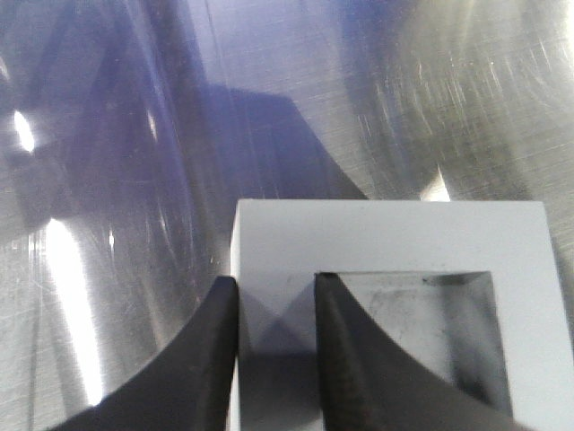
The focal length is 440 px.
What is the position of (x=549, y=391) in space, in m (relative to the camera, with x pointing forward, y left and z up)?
(0.105, -0.063, -0.045)

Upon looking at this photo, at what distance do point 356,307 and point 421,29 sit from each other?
0.616 feet

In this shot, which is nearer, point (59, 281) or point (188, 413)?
point (188, 413)

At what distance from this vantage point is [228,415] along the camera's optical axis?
123mm

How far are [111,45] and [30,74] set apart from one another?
0.129ft

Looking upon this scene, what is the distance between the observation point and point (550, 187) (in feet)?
0.726

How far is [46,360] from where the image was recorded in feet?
0.582

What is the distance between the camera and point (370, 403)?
63mm

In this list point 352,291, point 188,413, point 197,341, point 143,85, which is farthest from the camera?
point 143,85

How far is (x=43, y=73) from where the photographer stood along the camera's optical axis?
0.207 metres

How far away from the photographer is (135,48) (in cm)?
21.5

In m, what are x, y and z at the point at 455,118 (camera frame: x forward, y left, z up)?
(0.223, -0.088, 0.040)

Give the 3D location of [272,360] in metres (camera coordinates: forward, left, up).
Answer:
(0.111, 0.002, -0.041)

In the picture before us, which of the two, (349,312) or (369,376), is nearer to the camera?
(369,376)

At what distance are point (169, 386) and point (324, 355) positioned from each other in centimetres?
4.1

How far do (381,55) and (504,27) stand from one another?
73mm

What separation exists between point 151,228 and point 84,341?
0.170 ft

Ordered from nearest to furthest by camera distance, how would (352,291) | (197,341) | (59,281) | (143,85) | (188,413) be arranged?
(188,413) → (197,341) → (352,291) → (59,281) → (143,85)

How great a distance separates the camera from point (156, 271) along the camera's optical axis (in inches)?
7.44

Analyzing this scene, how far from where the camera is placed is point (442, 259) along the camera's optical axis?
4.43 inches

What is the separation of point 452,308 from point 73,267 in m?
0.149

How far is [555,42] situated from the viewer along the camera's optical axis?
0.243m

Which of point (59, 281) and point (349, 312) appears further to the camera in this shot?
point (59, 281)
